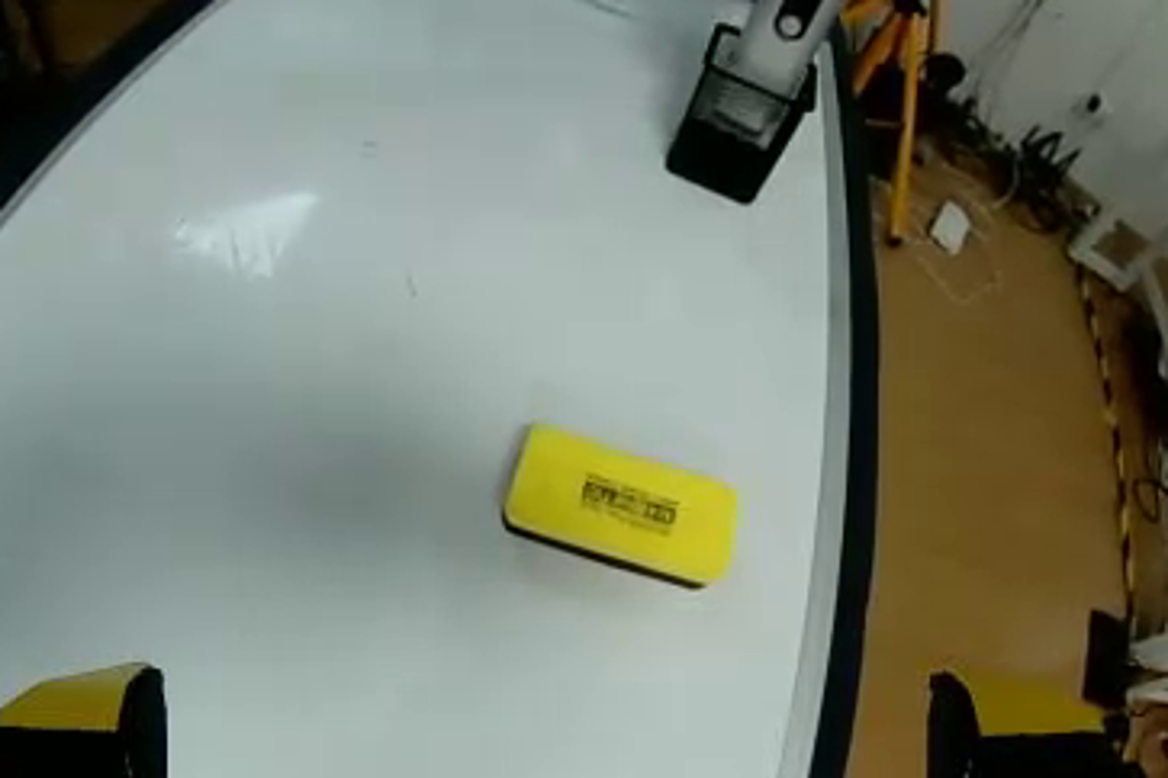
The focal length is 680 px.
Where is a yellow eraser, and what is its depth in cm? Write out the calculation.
Pixel: (606, 503)
Edges: (516, 474), (730, 544)
Size in pixels = √((730 − 516)² + (544 − 474)²) = 225 px
Actual size ≈ 10.6 cm
Distance = focal length × actual size ÷ size in pixels = 680 × 10.6 ÷ 225 = 32.0 cm
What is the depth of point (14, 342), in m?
0.315
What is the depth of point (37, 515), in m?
0.273
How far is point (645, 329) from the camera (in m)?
0.396
